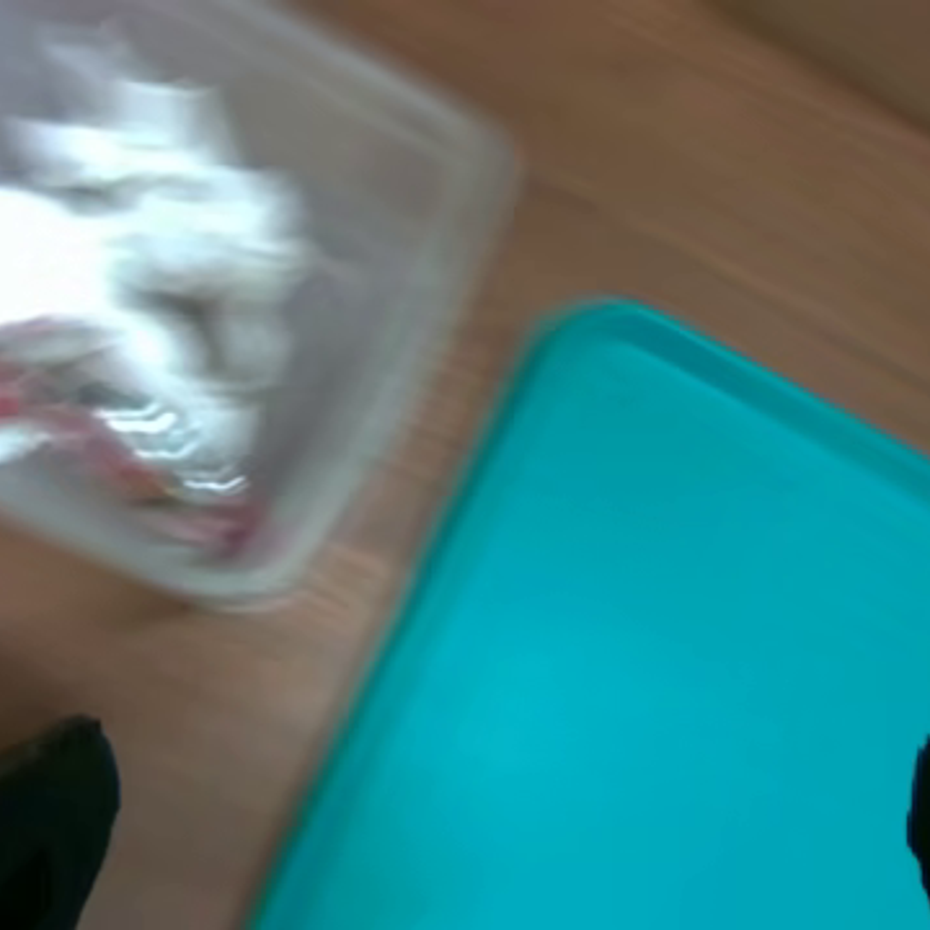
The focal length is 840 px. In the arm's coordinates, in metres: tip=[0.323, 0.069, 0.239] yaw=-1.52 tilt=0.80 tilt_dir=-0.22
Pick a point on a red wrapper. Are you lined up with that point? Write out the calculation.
Red wrapper: at (76, 424)
Spot straight below the gripper: (339, 742)
Gap right in the picture ≈ -0.102 m
Gap up in the picture ≈ 0.105 m
Picture right, in the arm's axes = (cos(yaw), sin(yaw)) = (cos(-1.52), sin(-1.52)) = (0.051, -0.999)
Picture up, in the arm's axes = (-sin(yaw), cos(yaw)) = (0.999, 0.051)
Move = gap right × picture right + gap up × picture up = -0.102 × (0.051, -0.999) + 0.105 × (0.999, 0.051) = (0.100, 0.107) m
Goal = tip + move = (0.323, 0.069) + (0.100, 0.107) = (0.423, 0.176) m
Distance to move = √(0.100² + 0.107²) = 0.146 m
Lined up (within 0.02 m)? 0.146 ≥ 0.02, so no
